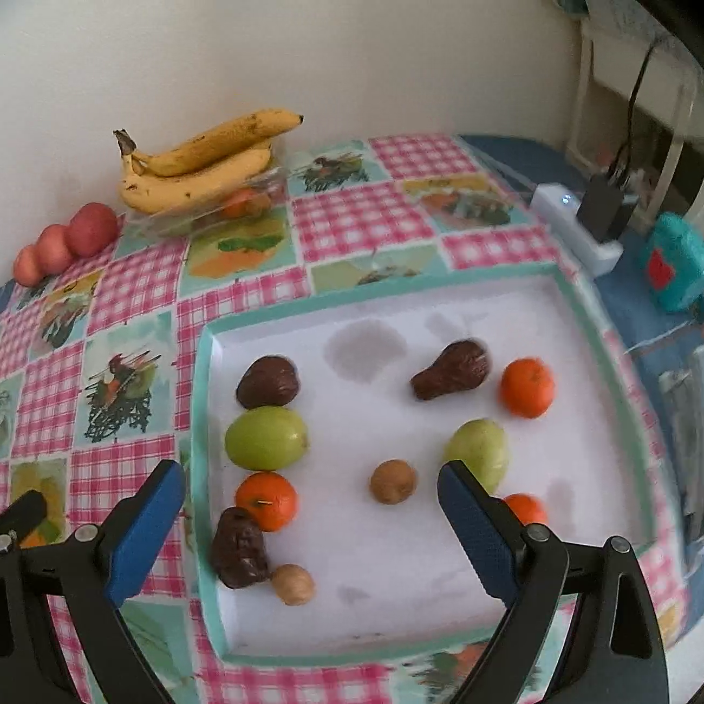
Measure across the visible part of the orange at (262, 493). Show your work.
Physical size ≈ 3.5 cm
Edge pixels: (246, 478), (291, 521)
Size in pixels = √((291 - 246)² + (521 - 478)²) = 62 px
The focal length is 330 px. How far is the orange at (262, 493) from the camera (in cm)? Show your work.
Depth = focal length · physical size / size in pixels = 330 · 3.5 / 62 = 18.6 cm
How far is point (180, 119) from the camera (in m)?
0.328
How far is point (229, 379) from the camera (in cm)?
24.4
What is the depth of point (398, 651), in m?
0.139
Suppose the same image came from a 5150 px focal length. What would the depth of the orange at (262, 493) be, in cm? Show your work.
Depth = focal length · physical size / size in pixels = 5150 · 3.5 / 62 = 290.7 cm
